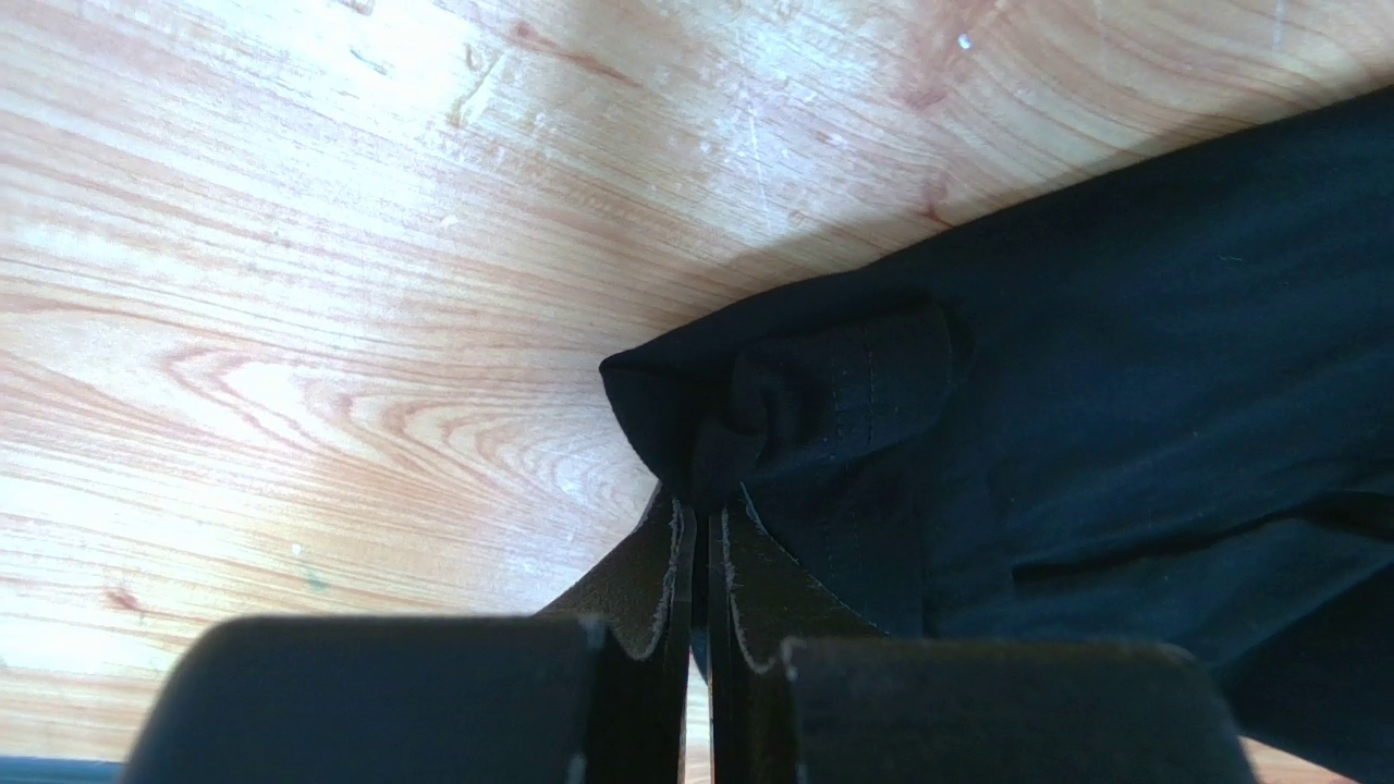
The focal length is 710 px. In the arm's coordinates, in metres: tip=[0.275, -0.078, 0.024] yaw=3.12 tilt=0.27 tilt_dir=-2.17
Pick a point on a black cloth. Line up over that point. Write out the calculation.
Black cloth: at (784, 393)
Spot straight below the gripper: (694, 443)
Offset right in the image ≈ 0.015 m
Offset up in the image ≈ 0.023 m
Image right, in the arm's axes = (cos(yaw), sin(yaw)) = (cos(3.12), sin(3.12)) = (-1.000, 0.022)
Image up, in the arm's axes = (-sin(yaw), cos(yaw)) = (-0.022, -1.000)
Move = offset right * image right + offset up * image up = 0.015 * (-1.000, 0.022) + 0.023 * (-0.022, -1.000) = (-0.016, -0.023) m
Goal = tip + move = (0.275, -0.078) + (-0.016, -0.023) = (0.259, -0.101) m
Distance to move = sqrt((-0.016)^2 + (-0.023)^2) = 0.028 m
Lined up before the move (within 0.02 m)? 0.028 >= 0.02, so no
